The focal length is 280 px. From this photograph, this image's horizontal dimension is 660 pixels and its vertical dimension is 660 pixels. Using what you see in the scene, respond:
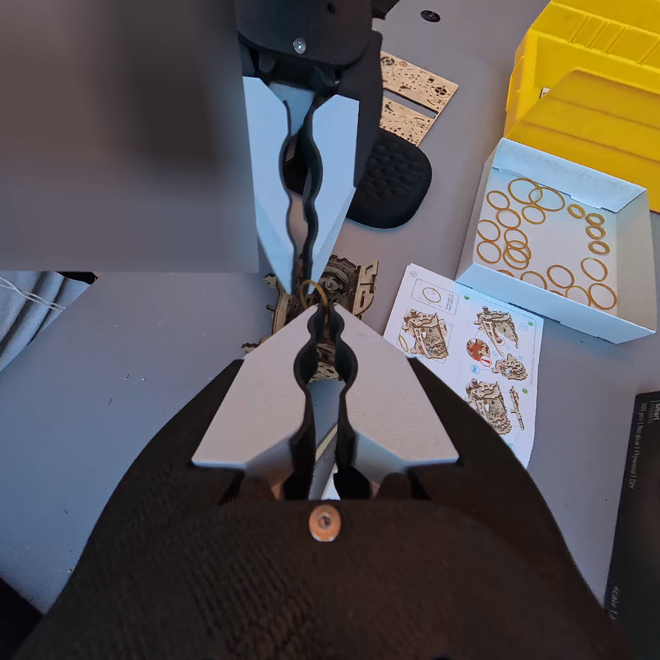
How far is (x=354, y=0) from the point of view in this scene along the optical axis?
0.427 ft

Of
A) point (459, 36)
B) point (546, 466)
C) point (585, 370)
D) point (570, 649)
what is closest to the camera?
point (570, 649)

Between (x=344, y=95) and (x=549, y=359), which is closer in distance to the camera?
(x=344, y=95)

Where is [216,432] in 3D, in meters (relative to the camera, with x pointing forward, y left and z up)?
(0.071, 0.029, -0.026)

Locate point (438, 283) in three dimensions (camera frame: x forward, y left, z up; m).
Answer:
(0.276, -0.108, 0.046)

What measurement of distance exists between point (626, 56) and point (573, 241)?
28.1 cm

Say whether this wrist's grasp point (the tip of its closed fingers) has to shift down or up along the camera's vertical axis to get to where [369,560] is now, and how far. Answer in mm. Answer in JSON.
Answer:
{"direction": "down", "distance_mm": 51}

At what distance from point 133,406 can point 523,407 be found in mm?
314

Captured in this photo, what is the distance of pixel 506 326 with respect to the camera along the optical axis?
0.865 feet

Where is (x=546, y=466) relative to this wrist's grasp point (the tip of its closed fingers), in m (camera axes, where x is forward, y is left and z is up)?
(0.071, -0.177, -0.124)

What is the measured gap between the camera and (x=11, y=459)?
192 millimetres

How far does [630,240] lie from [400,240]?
0.252 m

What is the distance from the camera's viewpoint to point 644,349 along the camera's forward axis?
0.272 meters

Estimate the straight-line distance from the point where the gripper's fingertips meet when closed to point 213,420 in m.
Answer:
0.092

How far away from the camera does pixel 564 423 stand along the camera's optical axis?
0.782ft

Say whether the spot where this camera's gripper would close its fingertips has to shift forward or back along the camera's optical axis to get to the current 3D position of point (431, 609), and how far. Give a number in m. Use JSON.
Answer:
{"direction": "back", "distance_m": 0.113}

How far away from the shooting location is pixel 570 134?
0.295m

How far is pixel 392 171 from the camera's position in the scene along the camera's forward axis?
0.985 feet

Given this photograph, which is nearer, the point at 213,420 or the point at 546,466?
the point at 213,420

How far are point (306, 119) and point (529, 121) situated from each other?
29.5cm

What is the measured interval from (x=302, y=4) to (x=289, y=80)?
0.027 metres

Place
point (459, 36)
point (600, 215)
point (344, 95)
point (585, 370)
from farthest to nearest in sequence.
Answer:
point (459, 36), point (600, 215), point (585, 370), point (344, 95)

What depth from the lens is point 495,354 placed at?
0.819 ft

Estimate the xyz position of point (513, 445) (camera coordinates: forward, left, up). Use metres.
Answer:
(0.221, -0.147, -0.092)

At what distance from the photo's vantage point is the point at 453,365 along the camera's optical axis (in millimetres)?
241

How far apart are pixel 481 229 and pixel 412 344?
16.8 centimetres

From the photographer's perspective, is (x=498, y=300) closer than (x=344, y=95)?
No
